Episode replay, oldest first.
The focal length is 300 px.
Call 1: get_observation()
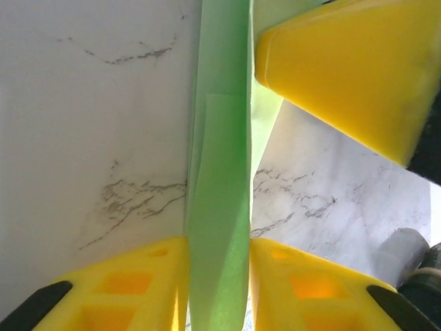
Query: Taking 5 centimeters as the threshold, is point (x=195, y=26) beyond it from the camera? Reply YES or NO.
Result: YES
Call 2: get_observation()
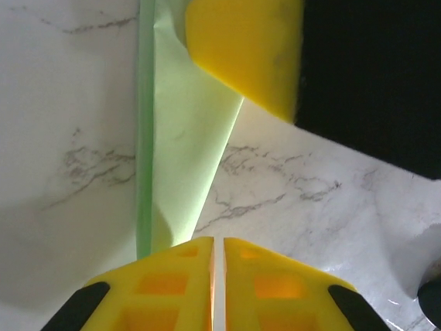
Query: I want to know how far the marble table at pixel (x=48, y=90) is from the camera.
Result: 7.4 centimeters
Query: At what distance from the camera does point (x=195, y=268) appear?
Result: 7.0 centimeters
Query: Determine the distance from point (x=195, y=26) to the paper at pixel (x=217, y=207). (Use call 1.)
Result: 5.5 centimeters
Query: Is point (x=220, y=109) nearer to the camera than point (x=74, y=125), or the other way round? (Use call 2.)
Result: point (x=74, y=125)
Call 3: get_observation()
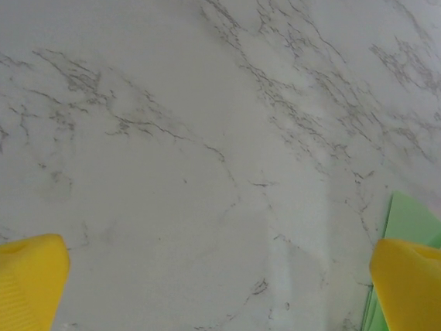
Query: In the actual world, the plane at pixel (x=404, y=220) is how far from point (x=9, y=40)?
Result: 34.4 centimeters
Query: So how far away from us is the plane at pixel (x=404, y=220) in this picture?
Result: 29.2 centimeters
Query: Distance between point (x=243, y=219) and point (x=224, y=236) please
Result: 1.8 centimeters
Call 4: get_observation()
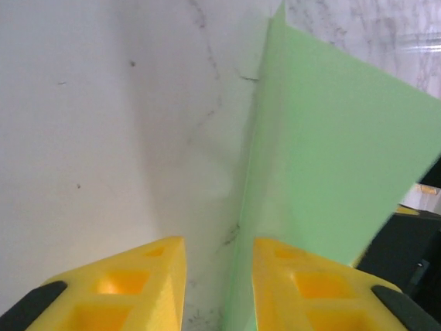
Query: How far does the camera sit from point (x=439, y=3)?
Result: 37.3 centimeters
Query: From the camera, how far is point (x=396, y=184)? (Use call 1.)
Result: 22.1 centimeters
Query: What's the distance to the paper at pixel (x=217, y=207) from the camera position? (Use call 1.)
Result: 9.7 centimeters
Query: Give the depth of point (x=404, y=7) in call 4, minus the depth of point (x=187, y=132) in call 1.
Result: 18.3 centimeters
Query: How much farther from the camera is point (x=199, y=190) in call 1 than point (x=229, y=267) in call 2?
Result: 2.3 centimeters
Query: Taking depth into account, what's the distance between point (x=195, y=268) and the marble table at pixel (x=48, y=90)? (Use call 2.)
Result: 5.7 centimeters
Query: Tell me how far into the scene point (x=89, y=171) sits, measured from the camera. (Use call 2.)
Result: 8.4 centimeters
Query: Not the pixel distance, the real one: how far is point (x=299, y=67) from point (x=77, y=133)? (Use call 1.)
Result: 5.5 centimeters
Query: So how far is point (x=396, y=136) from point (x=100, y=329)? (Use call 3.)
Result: 31.0 centimeters
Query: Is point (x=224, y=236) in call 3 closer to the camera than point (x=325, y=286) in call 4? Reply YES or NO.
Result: NO
